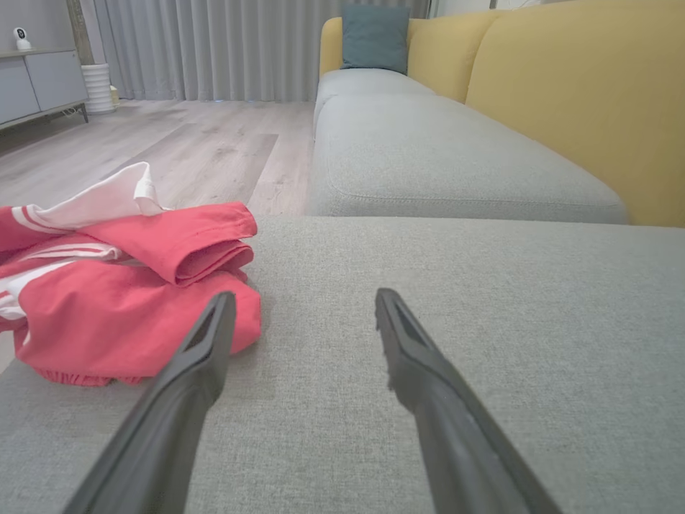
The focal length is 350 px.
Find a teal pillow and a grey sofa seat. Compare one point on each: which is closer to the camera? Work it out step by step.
Teal pillow: at (375, 25), depth ≈ 232.7 cm
Grey sofa seat: at (416, 158), depth ≈ 66.8 cm
Comparison: 66.8 < 232.7
Closer: grey sofa seat
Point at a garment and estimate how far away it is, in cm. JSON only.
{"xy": [100, 286], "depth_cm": 20.6}
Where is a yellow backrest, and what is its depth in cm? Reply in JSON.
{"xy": [622, 77], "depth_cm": 66.7}
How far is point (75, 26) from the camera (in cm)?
261.5
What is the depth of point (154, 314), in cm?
21.2
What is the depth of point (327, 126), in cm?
105.7
